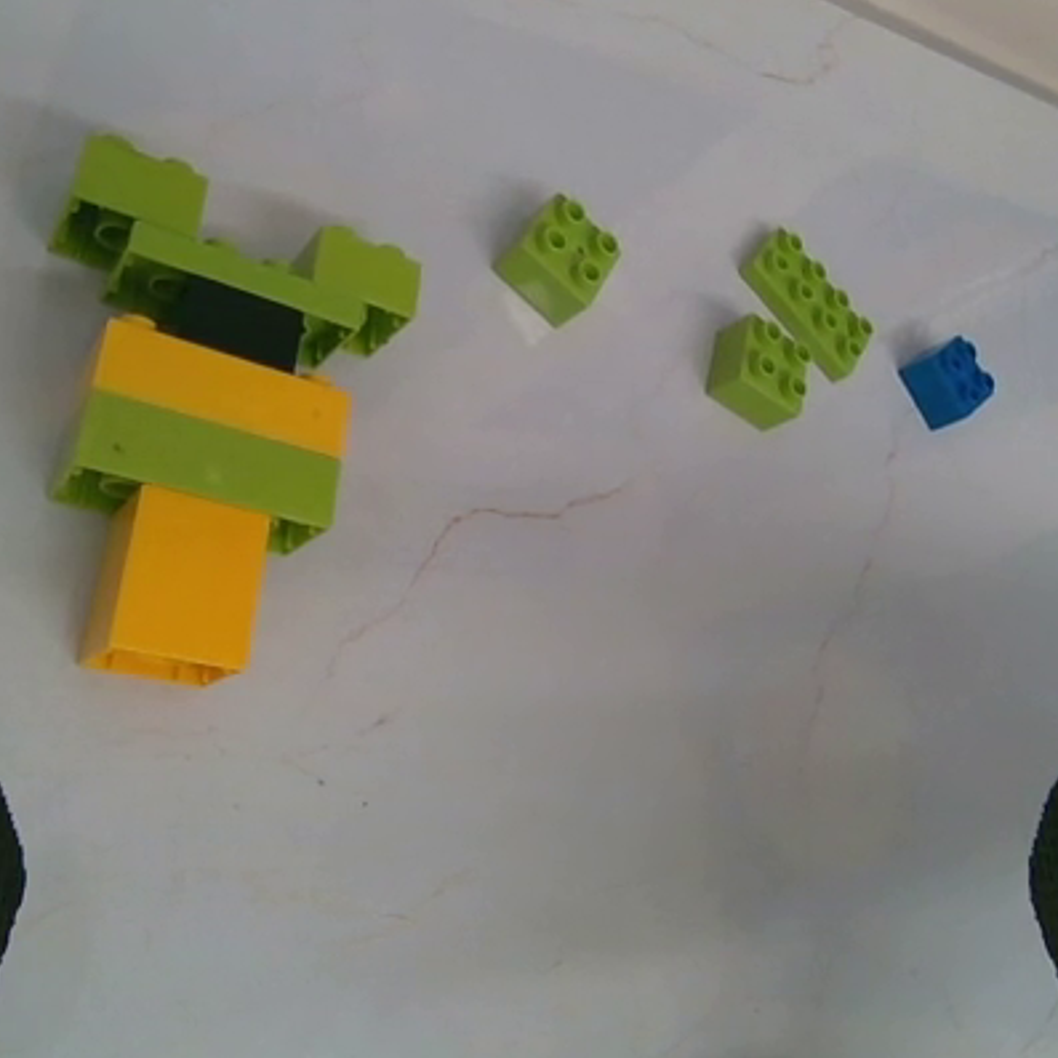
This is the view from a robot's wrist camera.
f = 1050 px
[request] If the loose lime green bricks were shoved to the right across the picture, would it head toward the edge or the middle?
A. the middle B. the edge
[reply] B
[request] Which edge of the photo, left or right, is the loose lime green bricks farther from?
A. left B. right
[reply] A
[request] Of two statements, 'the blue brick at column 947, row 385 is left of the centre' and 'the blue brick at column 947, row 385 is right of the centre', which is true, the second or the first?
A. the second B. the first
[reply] A
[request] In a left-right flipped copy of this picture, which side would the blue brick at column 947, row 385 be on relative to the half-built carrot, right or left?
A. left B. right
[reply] A
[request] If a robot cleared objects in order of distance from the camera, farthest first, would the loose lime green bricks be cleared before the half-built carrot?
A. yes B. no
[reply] A
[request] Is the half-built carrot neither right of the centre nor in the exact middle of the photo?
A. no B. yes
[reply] B
